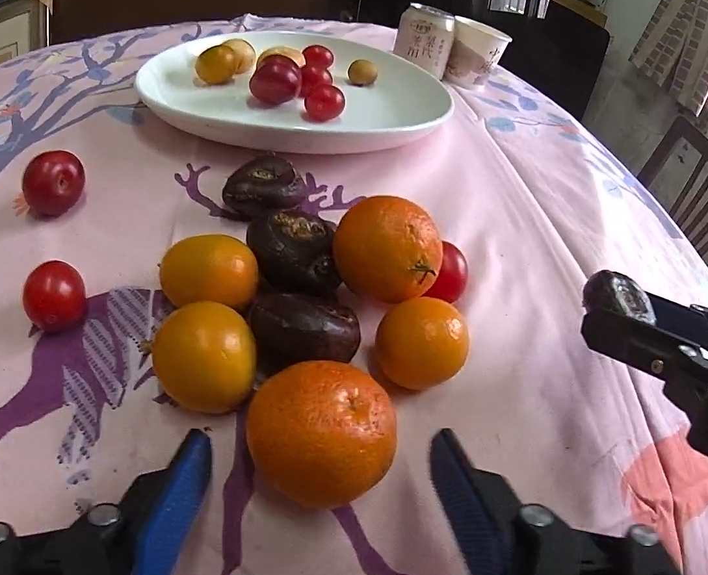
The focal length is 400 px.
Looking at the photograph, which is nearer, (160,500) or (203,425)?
(160,500)

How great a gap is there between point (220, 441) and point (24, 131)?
1.053ft

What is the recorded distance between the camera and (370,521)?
120mm

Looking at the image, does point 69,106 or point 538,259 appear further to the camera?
point 69,106

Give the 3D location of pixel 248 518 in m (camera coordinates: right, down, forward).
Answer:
(-0.034, 0.075, 0.112)

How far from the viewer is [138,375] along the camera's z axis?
0.136 metres

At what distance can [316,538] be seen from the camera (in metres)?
0.112

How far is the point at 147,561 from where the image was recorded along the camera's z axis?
55 millimetres

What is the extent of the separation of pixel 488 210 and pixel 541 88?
130.4 cm

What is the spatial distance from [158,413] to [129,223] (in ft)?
0.358

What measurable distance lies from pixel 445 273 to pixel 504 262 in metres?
0.070

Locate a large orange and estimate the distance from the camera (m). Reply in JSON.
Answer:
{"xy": [321, 433], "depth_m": 0.100}

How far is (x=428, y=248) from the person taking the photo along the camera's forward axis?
15.1cm

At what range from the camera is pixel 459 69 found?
42.1cm

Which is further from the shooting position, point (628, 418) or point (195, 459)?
point (628, 418)

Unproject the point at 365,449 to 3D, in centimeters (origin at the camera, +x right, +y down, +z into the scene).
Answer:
(0.4, 4.5, 10.5)

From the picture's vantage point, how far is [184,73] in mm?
301

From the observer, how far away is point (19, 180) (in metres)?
0.195
